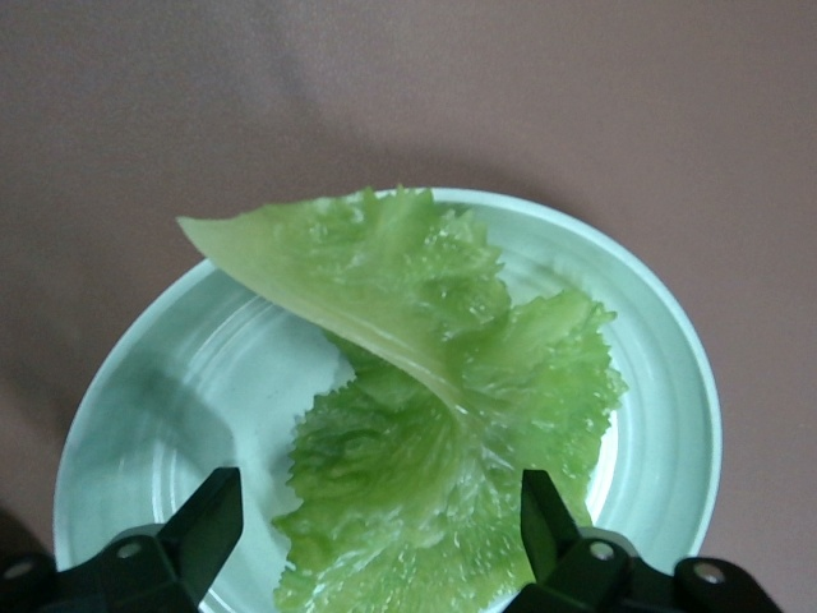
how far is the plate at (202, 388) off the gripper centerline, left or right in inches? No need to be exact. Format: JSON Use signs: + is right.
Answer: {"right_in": -2}
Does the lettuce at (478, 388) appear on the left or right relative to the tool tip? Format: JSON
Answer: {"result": "right"}
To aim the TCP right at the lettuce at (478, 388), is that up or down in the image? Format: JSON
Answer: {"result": "up"}
